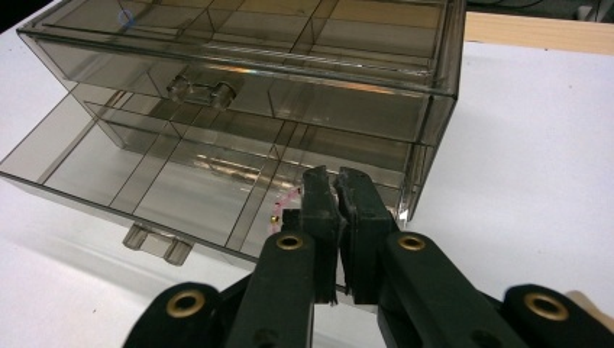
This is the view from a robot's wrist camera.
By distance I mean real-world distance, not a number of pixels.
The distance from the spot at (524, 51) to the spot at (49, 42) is 36.0 centimeters.
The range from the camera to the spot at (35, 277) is 19.9 centimeters.
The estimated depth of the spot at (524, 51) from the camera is 28.5 centimeters.
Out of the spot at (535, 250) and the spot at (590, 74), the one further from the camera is the spot at (590, 74).
